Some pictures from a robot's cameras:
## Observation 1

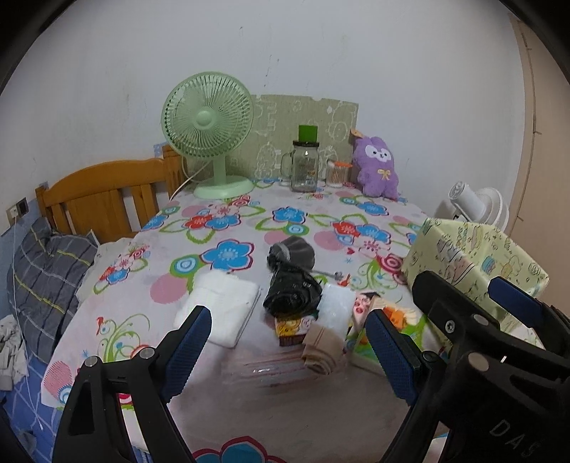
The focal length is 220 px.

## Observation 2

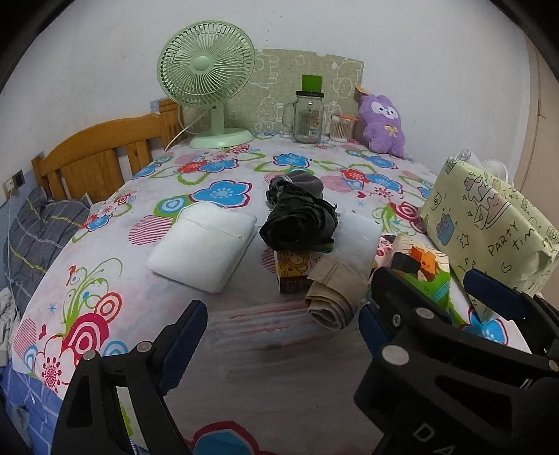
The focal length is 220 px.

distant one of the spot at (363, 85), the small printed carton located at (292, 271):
spot at (363, 85)
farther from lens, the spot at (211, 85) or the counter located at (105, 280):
spot at (211, 85)
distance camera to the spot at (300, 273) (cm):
14.7
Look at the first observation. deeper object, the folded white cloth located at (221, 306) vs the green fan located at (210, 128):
green fan
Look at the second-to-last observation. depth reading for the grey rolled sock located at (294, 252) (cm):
28.5
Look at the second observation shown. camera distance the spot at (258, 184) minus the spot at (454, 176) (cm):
13.8
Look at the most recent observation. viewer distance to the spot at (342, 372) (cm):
11.2
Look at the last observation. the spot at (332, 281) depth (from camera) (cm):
11.1
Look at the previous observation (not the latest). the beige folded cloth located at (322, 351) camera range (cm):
15.4
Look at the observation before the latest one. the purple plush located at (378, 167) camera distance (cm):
58.0
